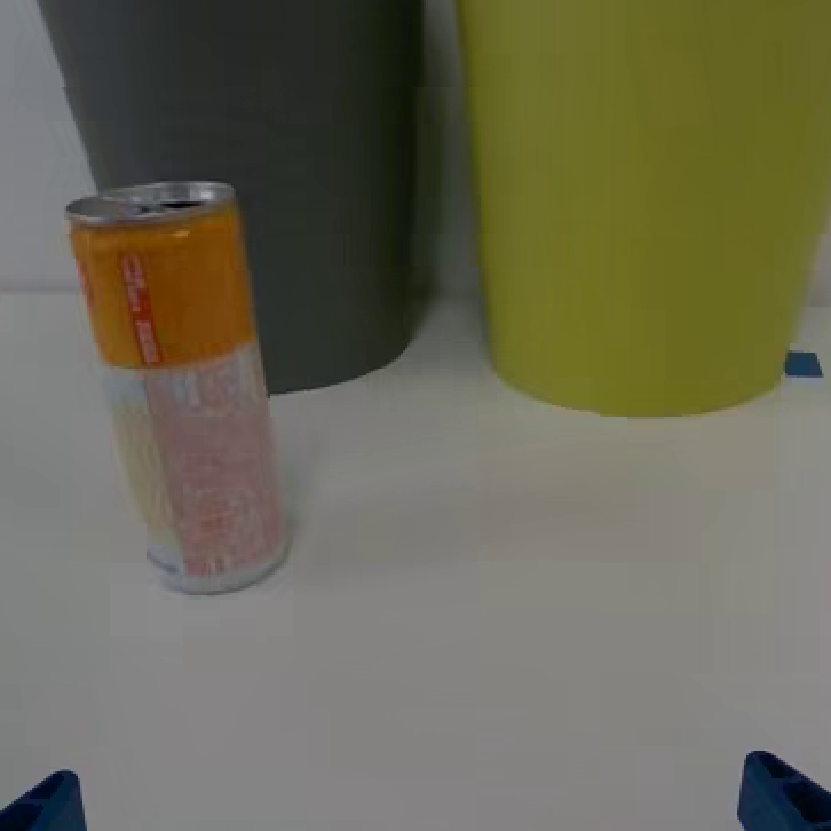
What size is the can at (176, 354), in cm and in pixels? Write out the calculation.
Real size ≈ 13.7 cm
Edges: (148, 186), (216, 592)
Size in pixels = √((216 − 148)² + (592 − 186)²) = 412 px
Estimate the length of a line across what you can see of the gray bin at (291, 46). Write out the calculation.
Real size ≈ 16.4 cm
Edges: (81, 131), (415, 131)
Size in pixels = 415 − 81 = 334 px
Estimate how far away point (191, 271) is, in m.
0.262
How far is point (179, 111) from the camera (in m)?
0.396
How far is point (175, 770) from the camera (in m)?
0.252
